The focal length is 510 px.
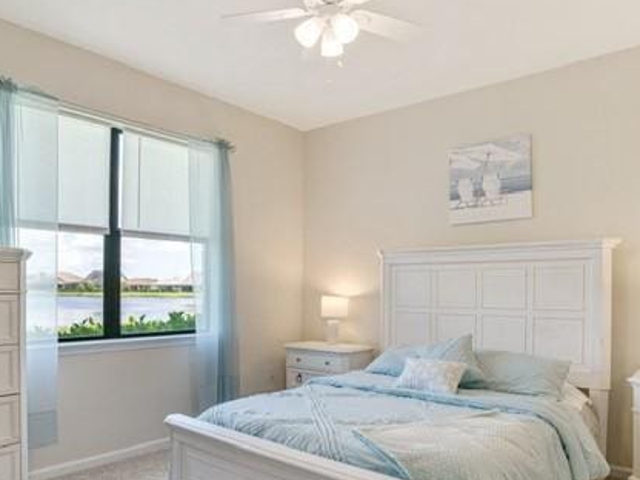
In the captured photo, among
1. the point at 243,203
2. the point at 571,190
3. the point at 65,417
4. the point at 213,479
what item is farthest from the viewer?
the point at 243,203

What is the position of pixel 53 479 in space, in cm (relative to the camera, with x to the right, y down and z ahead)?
(-166, 148, 299)

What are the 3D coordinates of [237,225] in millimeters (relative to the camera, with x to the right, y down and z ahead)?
(-710, -119, 4362)

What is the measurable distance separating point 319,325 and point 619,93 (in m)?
2.95

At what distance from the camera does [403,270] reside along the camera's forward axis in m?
4.23

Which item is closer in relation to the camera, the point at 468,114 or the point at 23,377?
the point at 23,377

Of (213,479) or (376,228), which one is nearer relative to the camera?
(213,479)

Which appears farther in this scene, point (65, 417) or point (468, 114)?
point (468, 114)

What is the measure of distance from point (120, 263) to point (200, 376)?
1.06m

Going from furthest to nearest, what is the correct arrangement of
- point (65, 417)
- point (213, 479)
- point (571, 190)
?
point (571, 190) > point (65, 417) > point (213, 479)

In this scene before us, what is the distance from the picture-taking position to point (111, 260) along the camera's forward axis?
3.53 meters

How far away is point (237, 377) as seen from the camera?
4.05 meters

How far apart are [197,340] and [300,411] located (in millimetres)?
1586

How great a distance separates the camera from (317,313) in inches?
193

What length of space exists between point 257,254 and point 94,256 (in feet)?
4.84

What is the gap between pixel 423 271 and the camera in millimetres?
4115

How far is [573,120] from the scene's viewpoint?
3.72m

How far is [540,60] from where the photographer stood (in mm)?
3675

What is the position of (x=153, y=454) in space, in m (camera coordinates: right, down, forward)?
(-1.21, 1.56, 3.56)

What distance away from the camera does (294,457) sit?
2069 mm

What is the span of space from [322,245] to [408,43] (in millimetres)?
2098

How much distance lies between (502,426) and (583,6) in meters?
2.31

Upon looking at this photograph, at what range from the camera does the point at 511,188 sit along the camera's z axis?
392 cm
